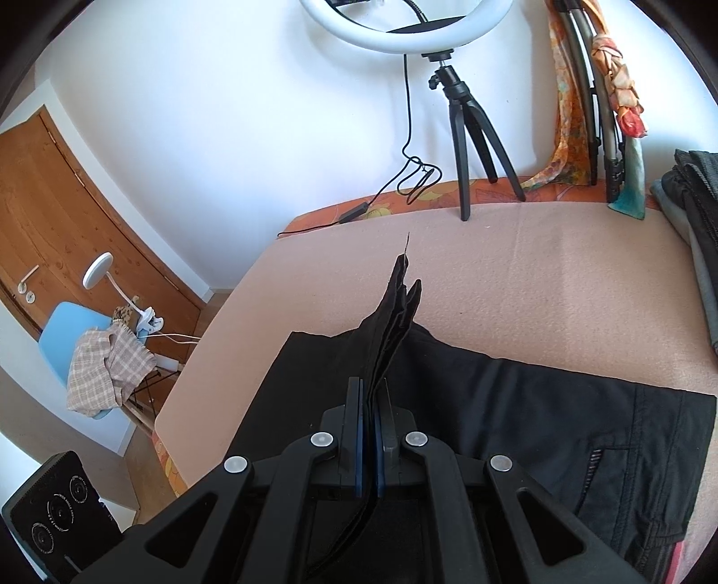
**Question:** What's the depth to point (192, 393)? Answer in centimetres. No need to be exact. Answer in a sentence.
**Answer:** From where the picture was taken, point (192, 393) is about 40 centimetres away.

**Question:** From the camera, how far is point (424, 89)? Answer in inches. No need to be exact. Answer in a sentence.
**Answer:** In this image, the depth of point (424, 89) is roughly 12 inches.

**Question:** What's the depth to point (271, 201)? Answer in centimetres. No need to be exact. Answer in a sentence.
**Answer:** From where the picture was taken, point (271, 201) is about 66 centimetres away.

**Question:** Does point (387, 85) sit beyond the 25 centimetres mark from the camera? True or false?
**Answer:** true

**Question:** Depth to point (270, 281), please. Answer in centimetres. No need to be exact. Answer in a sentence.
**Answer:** The distance from the camera to point (270, 281) is 49 centimetres.

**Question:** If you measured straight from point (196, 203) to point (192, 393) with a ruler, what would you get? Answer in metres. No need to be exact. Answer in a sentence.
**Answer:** From point (196, 203) to point (192, 393) it is 0.73 metres.

